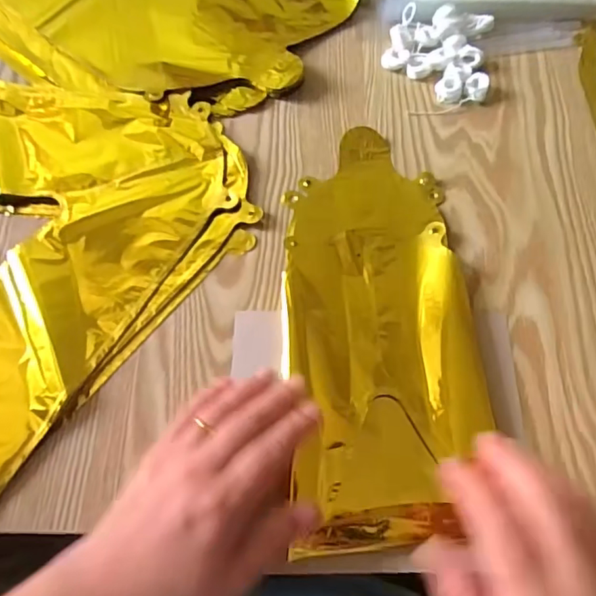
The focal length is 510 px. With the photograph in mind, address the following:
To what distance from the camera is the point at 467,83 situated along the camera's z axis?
17.09 inches

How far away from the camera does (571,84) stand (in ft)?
1.446

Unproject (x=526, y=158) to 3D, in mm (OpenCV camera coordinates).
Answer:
(189, -115, 413)

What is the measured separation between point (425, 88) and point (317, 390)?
284 mm

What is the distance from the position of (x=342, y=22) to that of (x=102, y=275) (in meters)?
0.312

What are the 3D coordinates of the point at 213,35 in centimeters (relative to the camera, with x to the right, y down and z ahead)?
(-7.3, -23.3, 46.1)

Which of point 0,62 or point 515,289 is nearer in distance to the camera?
point 515,289

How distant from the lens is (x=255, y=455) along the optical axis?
0.278 meters

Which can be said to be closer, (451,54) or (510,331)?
(510,331)

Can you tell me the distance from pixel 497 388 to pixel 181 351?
8.57 inches

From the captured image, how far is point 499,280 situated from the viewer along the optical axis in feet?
1.217

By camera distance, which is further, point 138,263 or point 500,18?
point 500,18

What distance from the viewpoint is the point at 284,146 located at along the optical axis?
0.422 meters

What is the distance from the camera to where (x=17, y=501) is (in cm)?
32.1

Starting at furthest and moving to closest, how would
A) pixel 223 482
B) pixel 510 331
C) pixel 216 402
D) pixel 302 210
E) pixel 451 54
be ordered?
pixel 451 54
pixel 302 210
pixel 510 331
pixel 216 402
pixel 223 482

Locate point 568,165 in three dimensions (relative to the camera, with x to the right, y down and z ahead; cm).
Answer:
(22.3, -10.9, 41.0)

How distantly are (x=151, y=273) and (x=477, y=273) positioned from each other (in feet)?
0.781

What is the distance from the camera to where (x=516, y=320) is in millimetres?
359

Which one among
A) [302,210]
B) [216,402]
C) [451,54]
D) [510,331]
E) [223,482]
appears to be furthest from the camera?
[451,54]

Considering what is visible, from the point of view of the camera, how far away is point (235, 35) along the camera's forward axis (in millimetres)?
461

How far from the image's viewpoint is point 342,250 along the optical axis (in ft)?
1.244

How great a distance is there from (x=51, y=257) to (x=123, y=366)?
97 millimetres

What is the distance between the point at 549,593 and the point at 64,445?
0.284m
